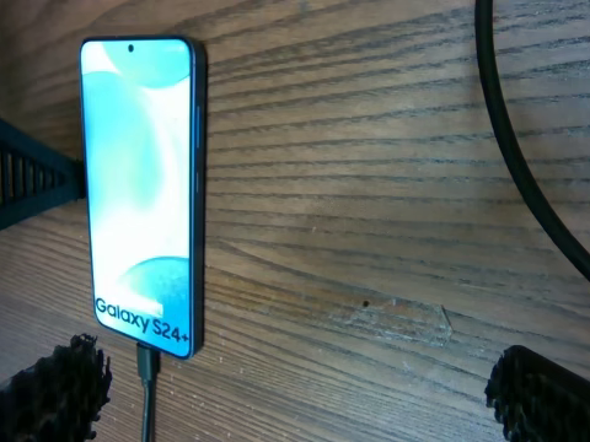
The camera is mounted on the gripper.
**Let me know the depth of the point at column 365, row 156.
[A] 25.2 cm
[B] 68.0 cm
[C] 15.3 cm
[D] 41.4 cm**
[C] 15.3 cm

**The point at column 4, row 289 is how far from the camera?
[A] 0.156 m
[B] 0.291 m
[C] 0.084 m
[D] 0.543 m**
[B] 0.291 m

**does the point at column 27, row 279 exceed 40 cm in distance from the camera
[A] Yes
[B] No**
[B] No

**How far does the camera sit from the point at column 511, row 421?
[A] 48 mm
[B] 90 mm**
[B] 90 mm

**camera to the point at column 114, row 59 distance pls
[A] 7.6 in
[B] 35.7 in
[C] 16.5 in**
[A] 7.6 in

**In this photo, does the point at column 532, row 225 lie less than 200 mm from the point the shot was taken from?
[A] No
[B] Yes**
[B] Yes

